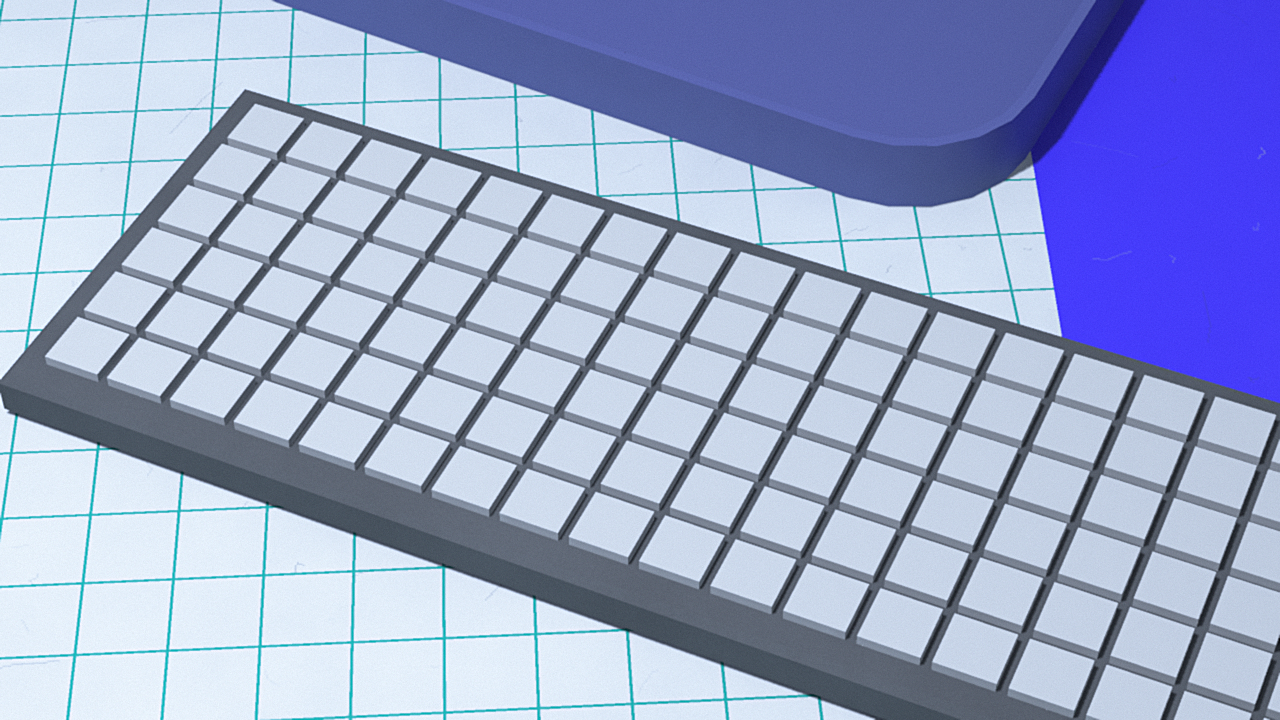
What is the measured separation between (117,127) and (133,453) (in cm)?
13.4

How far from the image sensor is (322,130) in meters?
0.76

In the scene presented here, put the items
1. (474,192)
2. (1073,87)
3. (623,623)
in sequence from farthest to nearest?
(1073,87) > (474,192) > (623,623)

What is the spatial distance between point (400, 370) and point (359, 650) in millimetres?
81

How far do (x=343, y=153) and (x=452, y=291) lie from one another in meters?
0.07

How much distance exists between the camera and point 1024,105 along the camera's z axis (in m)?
0.76

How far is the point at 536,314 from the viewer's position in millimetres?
714

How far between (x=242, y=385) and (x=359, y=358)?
3.2cm

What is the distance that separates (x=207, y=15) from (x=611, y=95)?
135 mm

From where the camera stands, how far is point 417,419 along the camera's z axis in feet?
2.25

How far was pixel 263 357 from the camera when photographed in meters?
0.70

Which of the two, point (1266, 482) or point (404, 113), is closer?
point (1266, 482)

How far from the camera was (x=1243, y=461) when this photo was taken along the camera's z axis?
67.6cm

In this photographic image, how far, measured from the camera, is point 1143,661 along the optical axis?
0.63 metres

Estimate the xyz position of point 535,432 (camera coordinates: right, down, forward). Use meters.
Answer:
(-0.027, 0.019, 0.683)

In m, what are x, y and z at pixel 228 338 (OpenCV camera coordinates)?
(-0.109, -0.006, 0.707)

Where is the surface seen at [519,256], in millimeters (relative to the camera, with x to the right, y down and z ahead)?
(-33, -28, 728)

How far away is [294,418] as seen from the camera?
0.69 m

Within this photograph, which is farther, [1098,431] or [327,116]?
[327,116]

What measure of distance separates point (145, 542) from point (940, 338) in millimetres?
214

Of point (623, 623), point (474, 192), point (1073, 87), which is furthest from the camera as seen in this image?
point (1073, 87)

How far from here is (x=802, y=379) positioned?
700 millimetres

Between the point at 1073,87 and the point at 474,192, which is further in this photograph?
the point at 1073,87
